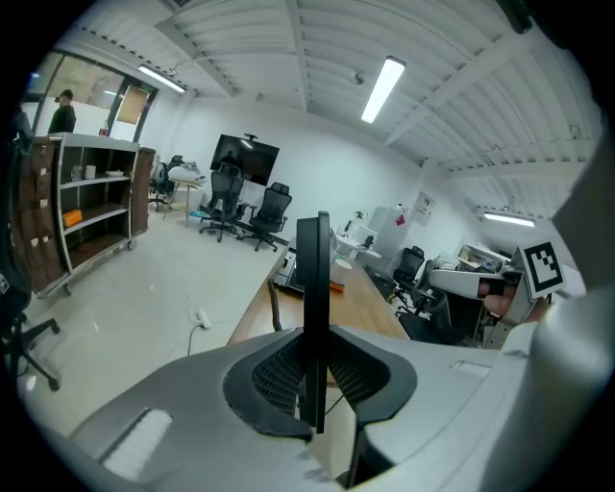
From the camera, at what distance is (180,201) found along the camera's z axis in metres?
2.128

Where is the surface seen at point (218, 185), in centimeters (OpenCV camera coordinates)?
(-121.6, -83.1, 167.7)

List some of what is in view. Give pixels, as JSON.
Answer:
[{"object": "handset", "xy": [313, 289]}]

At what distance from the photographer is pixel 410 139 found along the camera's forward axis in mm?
1871

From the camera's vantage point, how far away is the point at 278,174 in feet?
7.952

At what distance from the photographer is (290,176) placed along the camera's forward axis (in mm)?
2425

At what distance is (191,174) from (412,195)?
3740mm

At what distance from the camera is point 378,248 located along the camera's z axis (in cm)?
218.0

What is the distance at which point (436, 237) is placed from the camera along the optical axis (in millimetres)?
2381

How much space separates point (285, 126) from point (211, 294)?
2874mm

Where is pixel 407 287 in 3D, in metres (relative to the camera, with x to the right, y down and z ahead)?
(1.662, 0.677, 2.136)

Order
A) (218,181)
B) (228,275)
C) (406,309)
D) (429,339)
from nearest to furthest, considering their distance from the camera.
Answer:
(429,339) → (228,275) → (218,181) → (406,309)

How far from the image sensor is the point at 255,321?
30.6 centimetres

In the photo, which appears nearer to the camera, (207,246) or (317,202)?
(207,246)

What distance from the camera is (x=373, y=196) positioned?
7.945 feet

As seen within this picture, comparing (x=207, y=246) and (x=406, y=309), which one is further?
(x=406, y=309)

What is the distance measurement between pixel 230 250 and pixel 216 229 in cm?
69.8

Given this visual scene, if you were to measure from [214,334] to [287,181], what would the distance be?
2.450 metres
